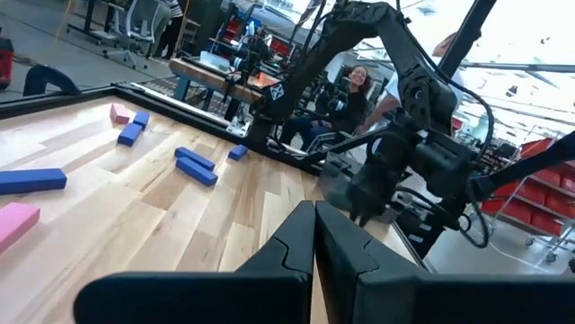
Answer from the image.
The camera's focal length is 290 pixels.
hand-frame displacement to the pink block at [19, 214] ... 27 centimetres to the left, 8 centimetres down and 14 centimetres forward
